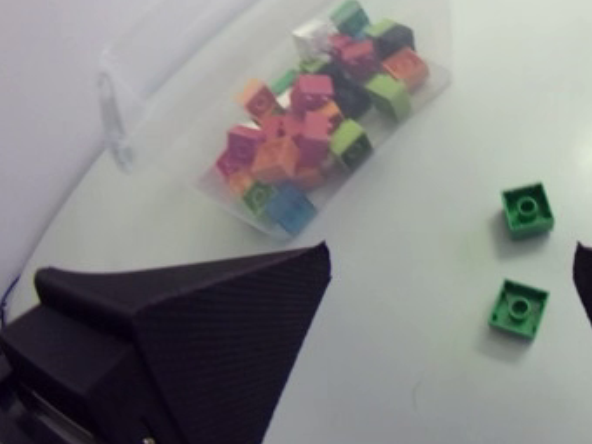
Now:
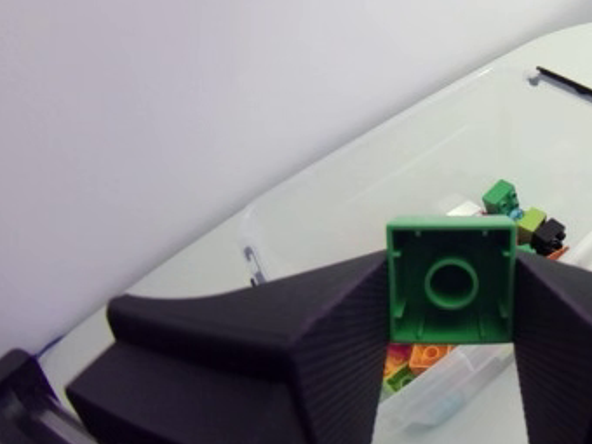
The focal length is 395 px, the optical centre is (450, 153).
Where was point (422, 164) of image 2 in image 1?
out of view
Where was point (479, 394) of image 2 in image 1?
[331, 201]
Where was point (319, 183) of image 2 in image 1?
[164, 11]
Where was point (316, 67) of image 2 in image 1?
out of view
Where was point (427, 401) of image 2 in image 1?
[177, 124]
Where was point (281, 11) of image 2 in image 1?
out of view
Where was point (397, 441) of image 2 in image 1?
hidden
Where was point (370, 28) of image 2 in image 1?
out of view
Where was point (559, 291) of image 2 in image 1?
on the gripper
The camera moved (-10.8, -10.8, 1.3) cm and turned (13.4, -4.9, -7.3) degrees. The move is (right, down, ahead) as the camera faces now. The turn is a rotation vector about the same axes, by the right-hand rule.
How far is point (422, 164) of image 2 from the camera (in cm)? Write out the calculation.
In image 1: out of view, so can't triangulate
Depth ≈ 34.4 cm
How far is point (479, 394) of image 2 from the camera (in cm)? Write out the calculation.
In image 1: (331, 201)
Lens distortion: too large to triangulate
Depth ≈ 30.0 cm
